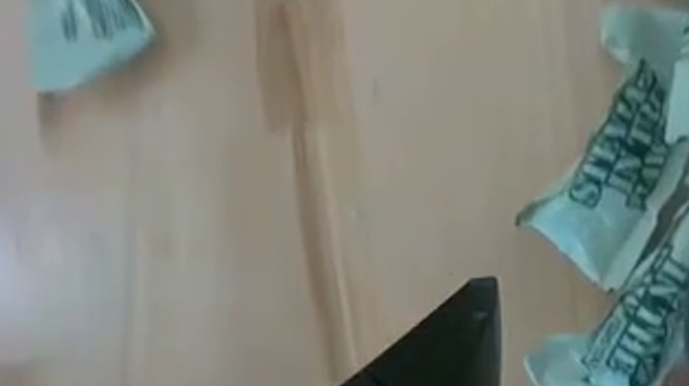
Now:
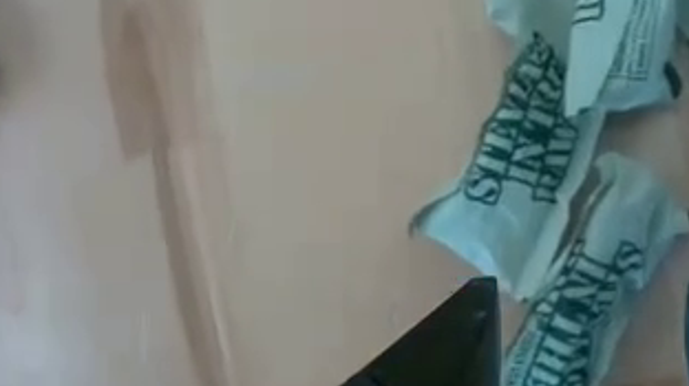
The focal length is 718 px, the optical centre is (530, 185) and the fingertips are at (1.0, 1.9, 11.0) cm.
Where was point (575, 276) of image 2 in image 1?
[660, 276]
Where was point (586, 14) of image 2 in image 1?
out of view
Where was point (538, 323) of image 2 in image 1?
[625, 312]
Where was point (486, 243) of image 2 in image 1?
[582, 239]
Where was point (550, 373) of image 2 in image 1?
[630, 355]
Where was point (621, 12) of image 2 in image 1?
out of view
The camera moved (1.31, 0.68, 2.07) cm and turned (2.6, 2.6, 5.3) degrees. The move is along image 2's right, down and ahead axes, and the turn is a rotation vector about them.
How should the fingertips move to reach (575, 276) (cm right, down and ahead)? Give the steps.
Same point in image 1: (660, 276)
Lens distortion: small
Without the rotation = (660, 276) rotated by (-2.6, -2.6, -5.3) degrees = (637, 298)
Parallax in x = 637 - 575 = 62 px
Pixels from centre = 637 - 530 = 107 px
Depth = (focal length * move right - pixels from centre * move ahead) / parallax = (718 * 1.31 - 107 * 2.07) / 62 = (940.58 - 221.49) / 62 = 719.09 / 62 = 11.6 cm
Right of the camera = (x - centre x) * depth / focal length = (575 - 530) * 11.6 / 718 = 0.7 cm
Down from the camera = (y - centre y) * depth / focal length = (276 - 185) * 11.6 / 718 = 1.5 cm
From the fingertips = (right, down, depth) - fingertips = (0.7, 1.5, 11.6) - (1.0, 1.9, 11.0) = (-0.3, -0.4, 0.6) cm
Between the fingers? maybe
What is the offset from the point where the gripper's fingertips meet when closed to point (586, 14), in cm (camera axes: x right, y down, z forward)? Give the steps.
Same point in image 1: out of view, so can't triangulate
Depth ~ 12.0 cm
Right of the camera = (x - centre x) * depth / focal length = (586 - 530) * 12.0 / 718 = 0.9 cm
Down from the camera = (y - centre y) * depth / focal length = (14 - 185) * 12.0 / 718 = -2.9 cm
From the fingertips = (right, down, depth) - fingertips = (0.9, -2.9, 12.0) - (1.0, 1.9, 11.0) = (-0.1, -4.8, 1.0) cm
Between the fingers? no
